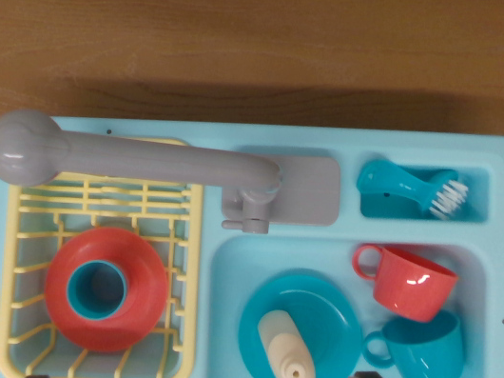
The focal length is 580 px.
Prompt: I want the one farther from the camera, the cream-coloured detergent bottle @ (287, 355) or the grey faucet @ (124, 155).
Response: cream-coloured detergent bottle

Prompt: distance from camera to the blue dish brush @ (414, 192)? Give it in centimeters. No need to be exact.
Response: 44

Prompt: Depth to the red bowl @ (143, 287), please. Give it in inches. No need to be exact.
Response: 18

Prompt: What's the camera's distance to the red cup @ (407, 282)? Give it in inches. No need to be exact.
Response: 17

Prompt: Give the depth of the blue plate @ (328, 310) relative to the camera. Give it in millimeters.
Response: 473

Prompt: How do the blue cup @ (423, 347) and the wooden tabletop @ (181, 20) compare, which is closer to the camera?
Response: blue cup

